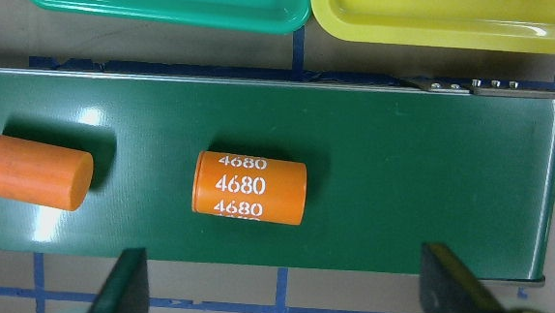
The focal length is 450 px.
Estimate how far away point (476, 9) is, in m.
0.391
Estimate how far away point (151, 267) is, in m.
0.447
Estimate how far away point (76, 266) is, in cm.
45.1
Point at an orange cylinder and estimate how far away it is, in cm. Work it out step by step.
Position in the image: (12, 168)
Opposite edges: (21, 201), (33, 142)
Size in the image = √((33 − 21)² + (201 − 142)²) = 60 px
Actual size ≈ 4.3 cm
Distance from the camera = focal length × actual size / size in the image = 450 × 4.3 / 60 = 32.2 cm
